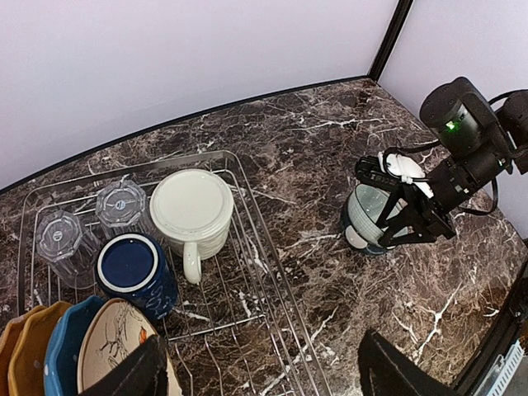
In a 1x2 grid whose cells are indexed by decreasing x, which cell contains the blue plate at <68, 333>, column 0 or column 1? Format: JSON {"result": "column 1"}
To move the blue plate at <68, 333> farther from the middle of the picture, which way would it have to go, left or right? Format: JSON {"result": "left"}
